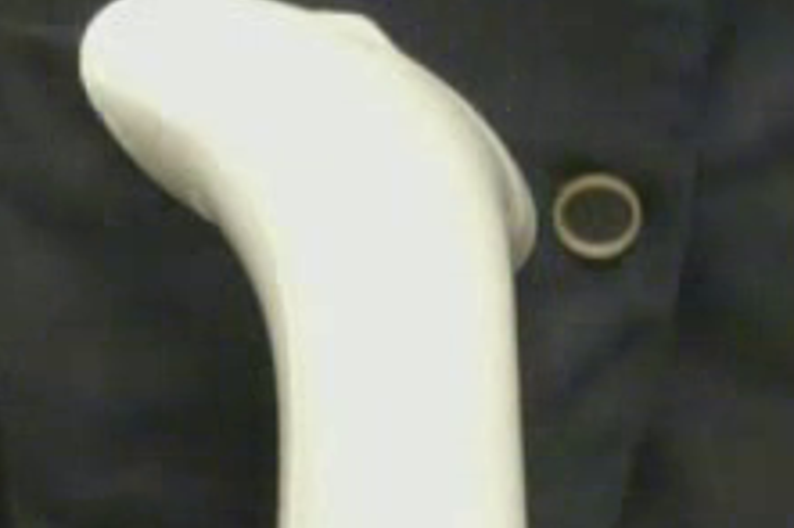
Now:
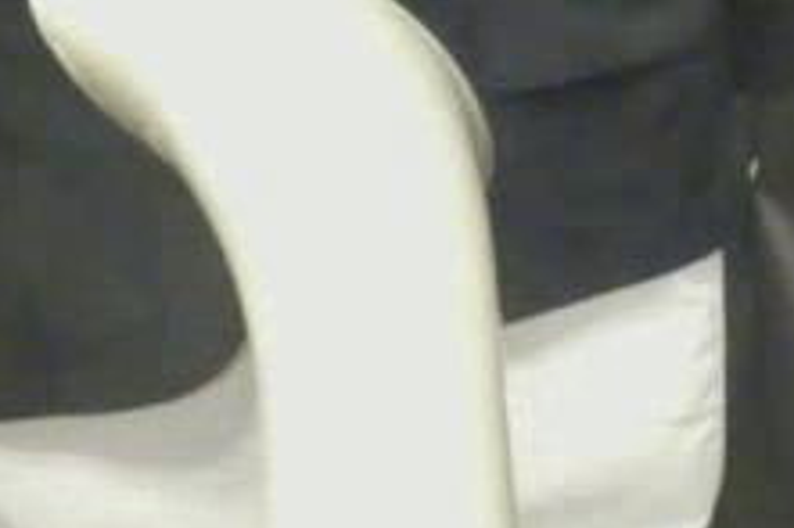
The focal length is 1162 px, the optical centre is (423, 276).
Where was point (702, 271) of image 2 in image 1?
out of view
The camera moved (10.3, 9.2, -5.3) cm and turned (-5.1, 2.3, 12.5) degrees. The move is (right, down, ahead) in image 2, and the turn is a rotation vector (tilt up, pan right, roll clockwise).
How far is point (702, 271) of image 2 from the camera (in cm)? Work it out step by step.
Match in image 1: out of view, so can't triangulate
Depth by eye ≈ 44.0 cm
